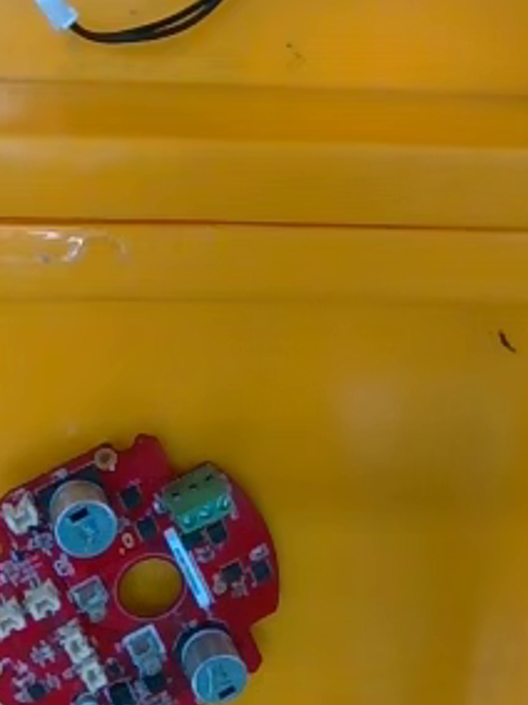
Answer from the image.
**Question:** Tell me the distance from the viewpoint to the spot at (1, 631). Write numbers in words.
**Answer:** twenty-six centimetres

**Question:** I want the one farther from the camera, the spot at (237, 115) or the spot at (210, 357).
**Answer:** the spot at (210, 357)

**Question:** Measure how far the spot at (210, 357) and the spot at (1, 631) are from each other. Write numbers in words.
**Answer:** nine centimetres

